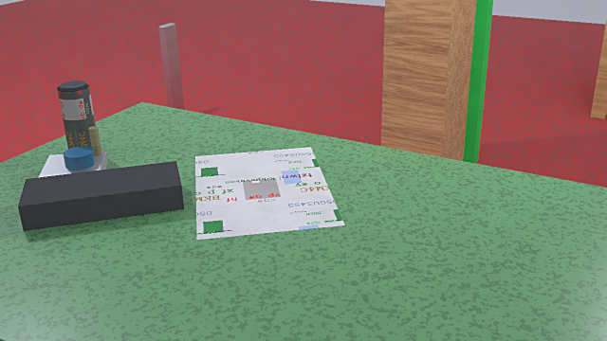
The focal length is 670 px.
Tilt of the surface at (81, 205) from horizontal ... 90 degrees
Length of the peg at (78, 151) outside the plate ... 0.023 m
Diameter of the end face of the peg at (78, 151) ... 0.048 m
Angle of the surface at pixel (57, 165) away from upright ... 90 degrees
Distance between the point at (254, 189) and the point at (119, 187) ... 0.210 m
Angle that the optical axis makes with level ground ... 25 degrees
